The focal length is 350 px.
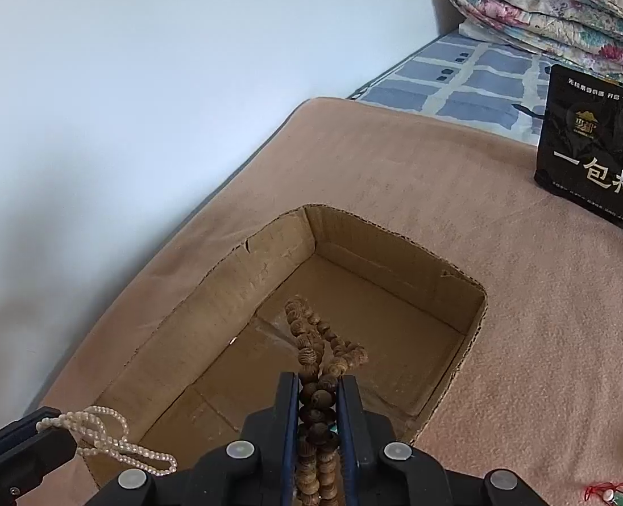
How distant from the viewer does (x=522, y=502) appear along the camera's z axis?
0.051 metres

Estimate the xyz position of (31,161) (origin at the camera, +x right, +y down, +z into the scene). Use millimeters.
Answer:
(-254, -93, 237)

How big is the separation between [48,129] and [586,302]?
0.509 metres

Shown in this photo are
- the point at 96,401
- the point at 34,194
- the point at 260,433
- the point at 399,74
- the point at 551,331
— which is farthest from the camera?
the point at 399,74

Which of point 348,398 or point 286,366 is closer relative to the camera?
point 348,398

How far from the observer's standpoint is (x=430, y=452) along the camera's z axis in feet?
0.639

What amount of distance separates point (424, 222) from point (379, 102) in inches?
12.42

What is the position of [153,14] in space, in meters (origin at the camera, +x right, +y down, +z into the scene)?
(-0.162, -0.256, 0.277)

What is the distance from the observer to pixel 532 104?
0.484 metres

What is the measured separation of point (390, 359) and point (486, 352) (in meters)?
0.076

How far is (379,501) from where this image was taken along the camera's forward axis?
61mm

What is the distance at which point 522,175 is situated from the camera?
1.164 feet

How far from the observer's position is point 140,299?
0.332 meters

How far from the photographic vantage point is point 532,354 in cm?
22.3

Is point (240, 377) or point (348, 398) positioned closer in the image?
point (348, 398)

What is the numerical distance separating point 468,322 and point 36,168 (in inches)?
15.26

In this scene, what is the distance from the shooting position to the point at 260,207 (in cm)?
39.2

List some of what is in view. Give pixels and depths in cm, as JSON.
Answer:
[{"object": "bed", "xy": [565, 306], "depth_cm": 24.0}]
